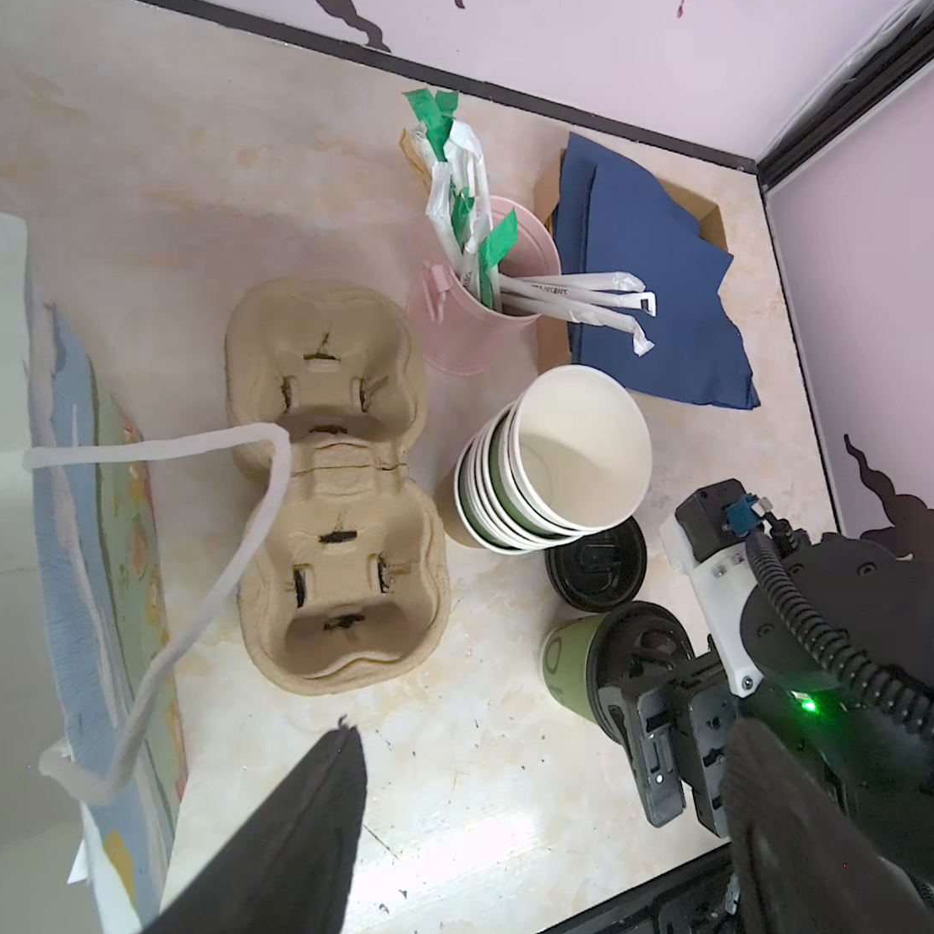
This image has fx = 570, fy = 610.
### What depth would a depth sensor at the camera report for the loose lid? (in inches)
19.8 in.

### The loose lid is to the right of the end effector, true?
Yep.

